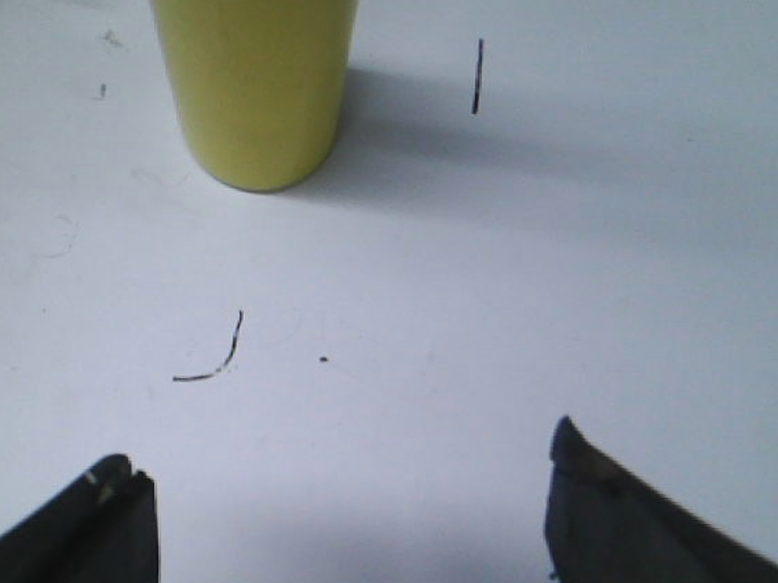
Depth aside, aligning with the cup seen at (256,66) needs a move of 25 mm left and 69 mm up.
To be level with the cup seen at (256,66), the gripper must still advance 101 mm.
